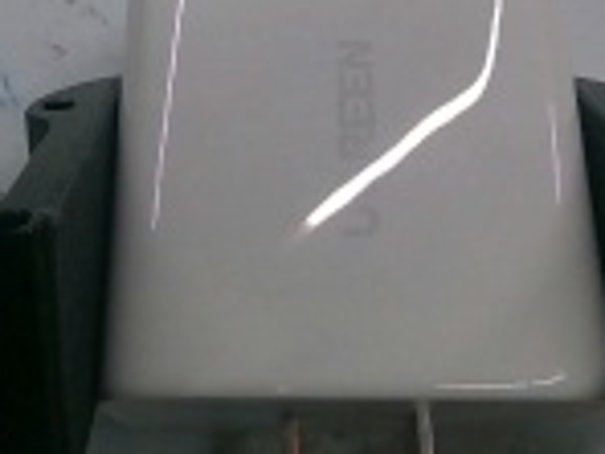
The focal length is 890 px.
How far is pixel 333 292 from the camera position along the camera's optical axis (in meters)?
0.073

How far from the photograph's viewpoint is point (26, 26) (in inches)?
4.66

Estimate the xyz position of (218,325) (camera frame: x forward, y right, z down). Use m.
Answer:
(0.073, -0.007, 0.008)

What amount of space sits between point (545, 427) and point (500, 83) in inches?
1.70

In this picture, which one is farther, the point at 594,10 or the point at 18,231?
the point at 594,10

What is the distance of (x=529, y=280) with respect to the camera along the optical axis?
0.075m

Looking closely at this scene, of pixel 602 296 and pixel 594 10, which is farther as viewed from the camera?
pixel 594 10

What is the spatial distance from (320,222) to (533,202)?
1.8 centimetres

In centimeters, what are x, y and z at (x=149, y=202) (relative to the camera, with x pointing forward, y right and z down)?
(7.6, -1.3, -0.2)

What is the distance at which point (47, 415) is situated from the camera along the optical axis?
6.8 cm

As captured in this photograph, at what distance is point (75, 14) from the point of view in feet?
0.391

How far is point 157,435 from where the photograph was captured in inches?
4.03

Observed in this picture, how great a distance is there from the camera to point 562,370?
7.4 centimetres

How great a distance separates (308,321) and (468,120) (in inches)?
0.90

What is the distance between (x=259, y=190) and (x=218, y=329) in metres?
0.012

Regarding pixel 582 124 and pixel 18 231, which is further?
pixel 582 124

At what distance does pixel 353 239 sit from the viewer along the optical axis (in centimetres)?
7.4

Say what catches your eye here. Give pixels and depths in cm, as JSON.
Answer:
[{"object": "glossy white plug-in charger", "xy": [337, 243], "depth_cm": 7.4}]
